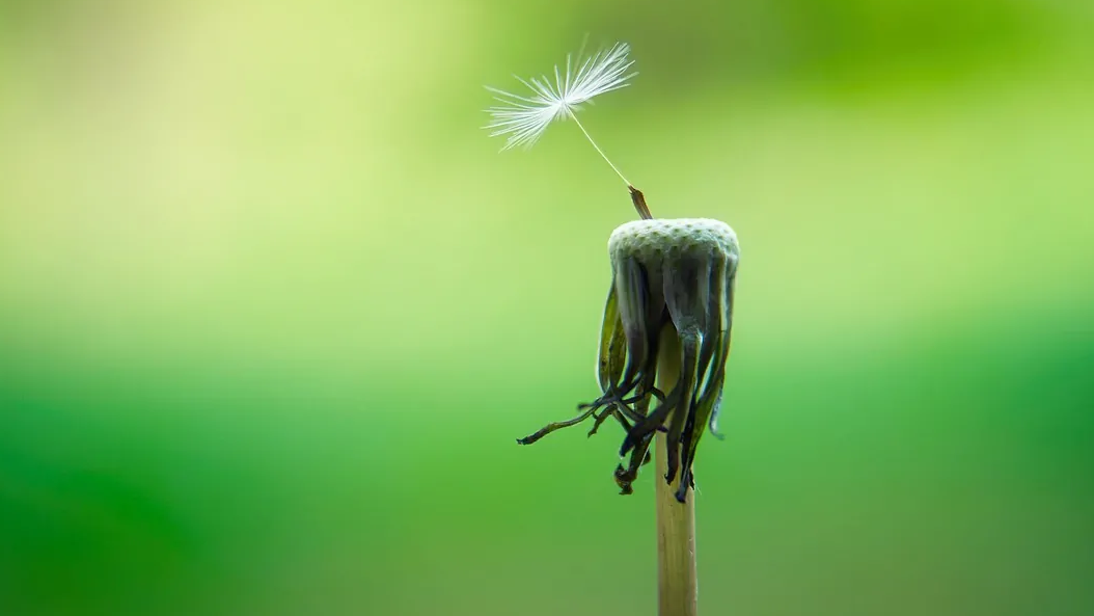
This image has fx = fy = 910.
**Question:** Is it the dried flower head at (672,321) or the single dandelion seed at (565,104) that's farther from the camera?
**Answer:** From the camera's viewpoint, the farther of the dried flower head at (672,321) and the single dandelion seed at (565,104) is the single dandelion seed.

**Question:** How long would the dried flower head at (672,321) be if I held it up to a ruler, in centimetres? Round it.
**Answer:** The longest side of the dried flower head at (672,321) is approximately 2 centimetres.

